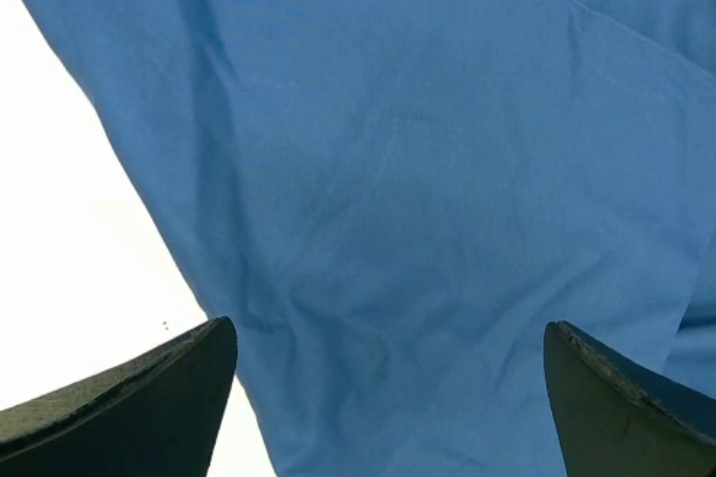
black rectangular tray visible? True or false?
False.

